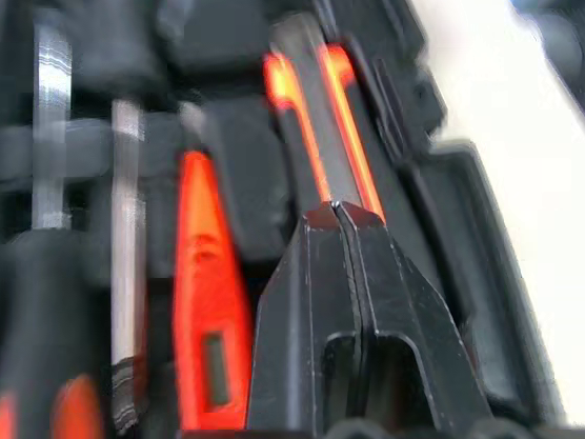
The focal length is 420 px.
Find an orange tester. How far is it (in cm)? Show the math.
Location: (202, 279)
Endpoints: (173, 291), (245, 291)
Span in pixels = 245 − 173 = 72 px
Real span ≈ 1.8 cm
Distance = focal length × real span / span in pixels = 420 × 1.8 / 72 = 10.5 cm
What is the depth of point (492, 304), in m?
0.102
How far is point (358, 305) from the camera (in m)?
0.060
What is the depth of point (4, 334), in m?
0.099
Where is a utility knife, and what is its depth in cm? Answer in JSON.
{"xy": [303, 99], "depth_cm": 13.0}
